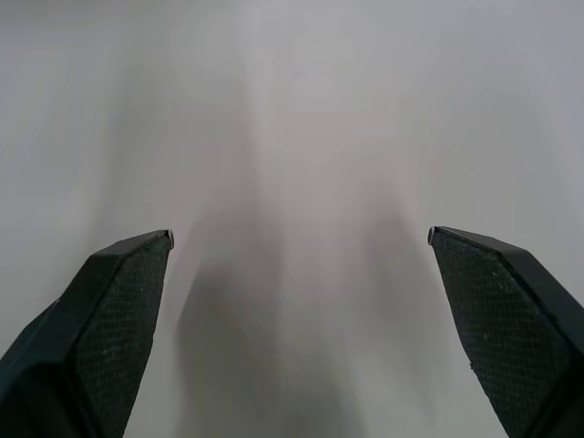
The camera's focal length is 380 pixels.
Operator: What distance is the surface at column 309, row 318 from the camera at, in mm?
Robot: approximately 114 mm
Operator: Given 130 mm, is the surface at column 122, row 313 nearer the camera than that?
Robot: yes
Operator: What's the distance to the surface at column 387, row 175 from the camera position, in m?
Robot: approximately 0.134 m
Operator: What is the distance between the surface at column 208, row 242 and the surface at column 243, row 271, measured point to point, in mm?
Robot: approximately 15 mm
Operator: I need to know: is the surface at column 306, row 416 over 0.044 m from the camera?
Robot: yes
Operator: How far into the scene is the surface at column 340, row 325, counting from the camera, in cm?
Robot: approximately 11.4 cm
